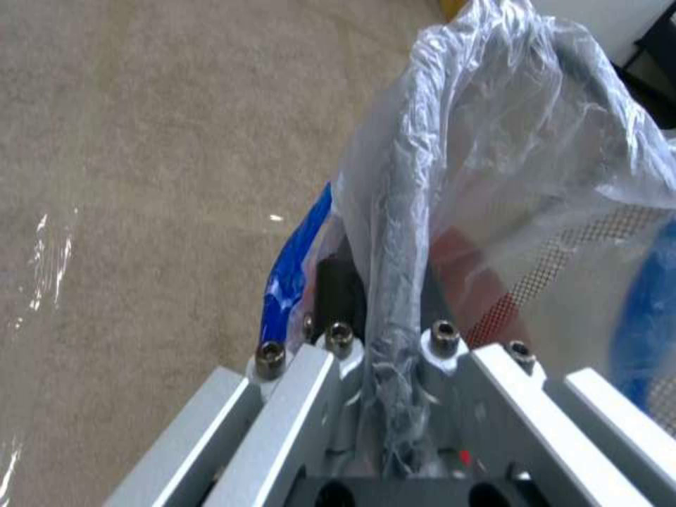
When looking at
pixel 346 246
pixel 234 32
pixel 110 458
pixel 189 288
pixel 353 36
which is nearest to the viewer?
pixel 346 246

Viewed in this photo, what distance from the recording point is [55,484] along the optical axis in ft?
1.153

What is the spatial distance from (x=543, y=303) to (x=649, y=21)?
2.818 meters

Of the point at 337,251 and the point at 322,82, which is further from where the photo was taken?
the point at 322,82

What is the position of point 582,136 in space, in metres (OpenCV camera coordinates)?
(0.103, -0.037, 0.144)

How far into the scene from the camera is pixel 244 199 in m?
0.605

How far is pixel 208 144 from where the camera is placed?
625 millimetres

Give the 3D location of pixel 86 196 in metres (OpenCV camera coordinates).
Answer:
(-0.366, -0.061, 0.494)

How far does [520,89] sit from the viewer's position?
0.133 m

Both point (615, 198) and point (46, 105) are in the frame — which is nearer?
point (615, 198)

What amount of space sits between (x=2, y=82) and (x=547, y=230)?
728 millimetres

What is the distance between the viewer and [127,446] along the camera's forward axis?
389mm

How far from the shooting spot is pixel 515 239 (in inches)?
7.12

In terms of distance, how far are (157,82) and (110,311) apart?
359mm

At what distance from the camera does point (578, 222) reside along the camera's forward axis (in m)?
0.167

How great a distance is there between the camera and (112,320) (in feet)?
1.438

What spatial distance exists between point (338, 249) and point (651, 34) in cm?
297.9

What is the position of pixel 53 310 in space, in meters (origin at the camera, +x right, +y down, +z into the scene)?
(-0.350, 0.053, 0.418)

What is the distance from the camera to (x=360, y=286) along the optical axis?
11.1cm

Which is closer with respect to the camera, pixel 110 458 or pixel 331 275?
pixel 331 275

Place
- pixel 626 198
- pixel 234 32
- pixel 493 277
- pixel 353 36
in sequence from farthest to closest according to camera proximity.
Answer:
pixel 353 36, pixel 234 32, pixel 493 277, pixel 626 198

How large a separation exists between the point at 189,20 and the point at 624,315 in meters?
0.854
